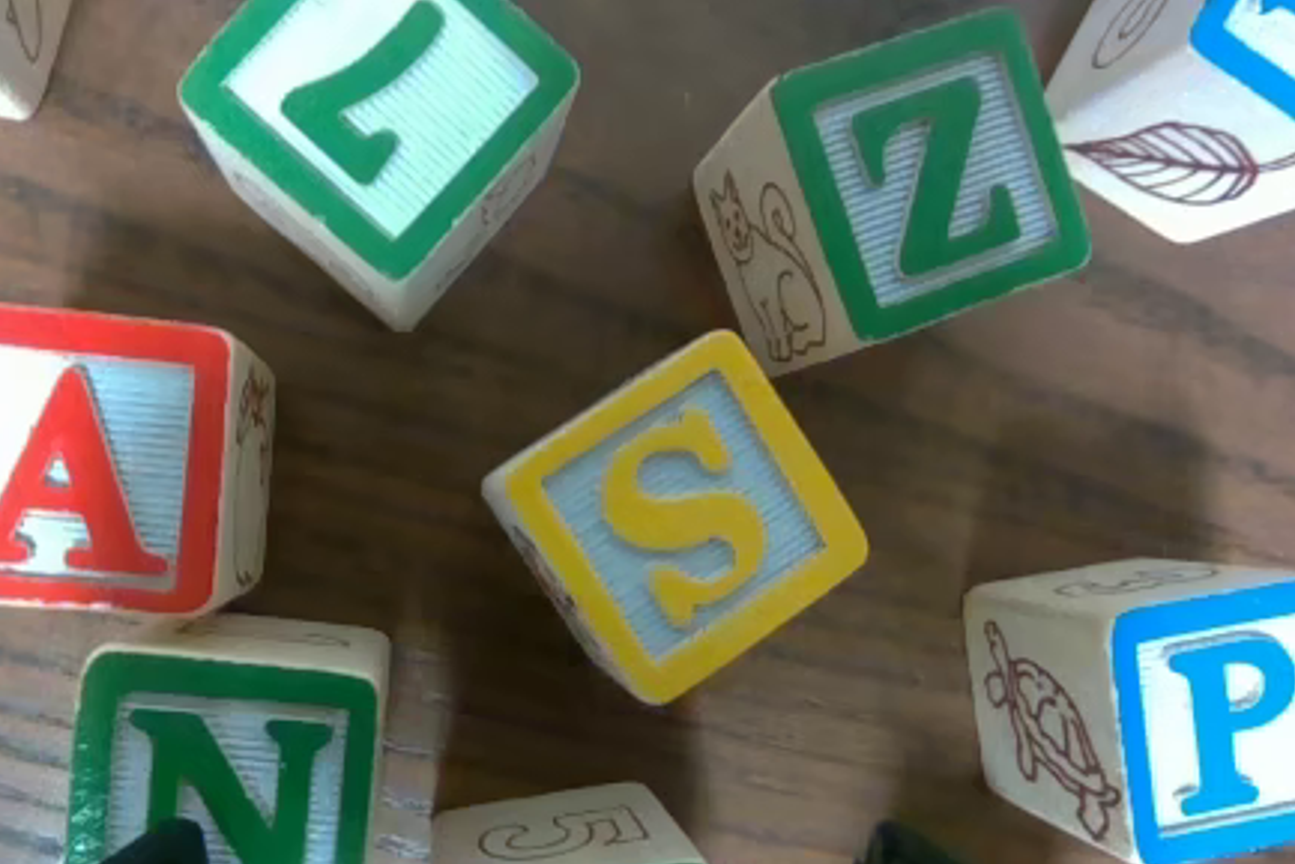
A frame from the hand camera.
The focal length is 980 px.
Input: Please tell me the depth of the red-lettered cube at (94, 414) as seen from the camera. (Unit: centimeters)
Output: approximately 9.5 cm
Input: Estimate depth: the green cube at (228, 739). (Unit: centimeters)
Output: approximately 9.6 cm
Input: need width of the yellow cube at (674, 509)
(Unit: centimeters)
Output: approximately 3.1 cm
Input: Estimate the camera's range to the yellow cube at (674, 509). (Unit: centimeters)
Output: approximately 10.1 cm
